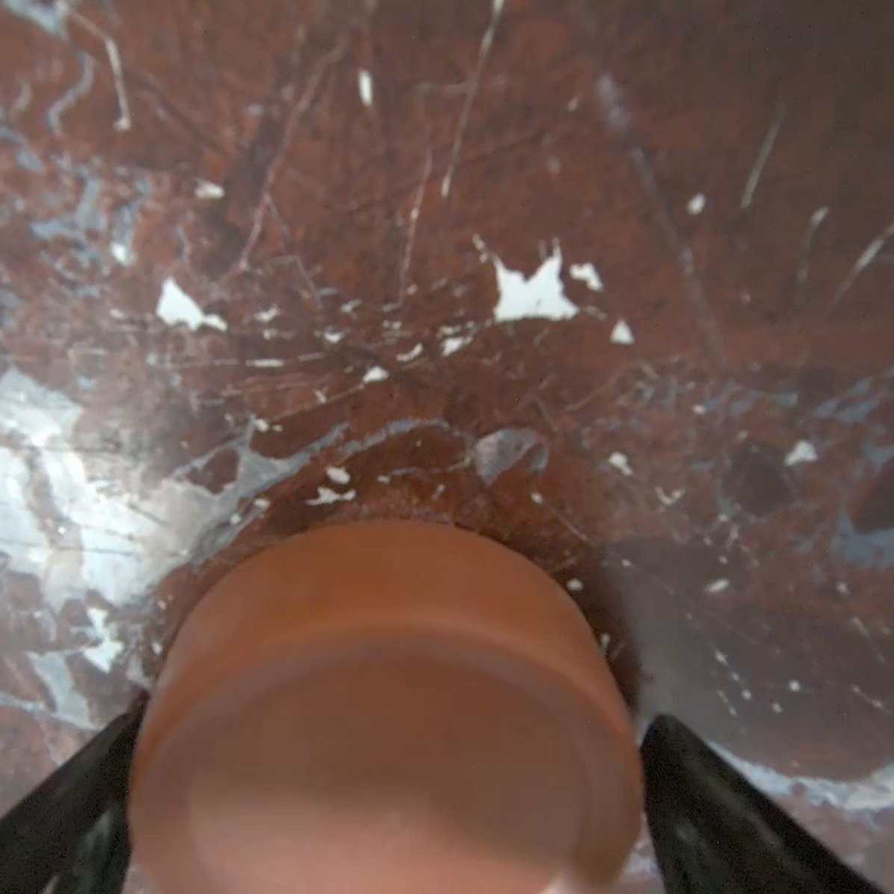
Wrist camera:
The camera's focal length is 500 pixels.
(1) How should I move — left/right, up/down — so the gripper aims at the brown lid at 388,666?
Solution: left: 0.0 inches / up: 1.3 inches
(2) Depth to the brown lid at 388,666, please.
Solution: 2.7 inches
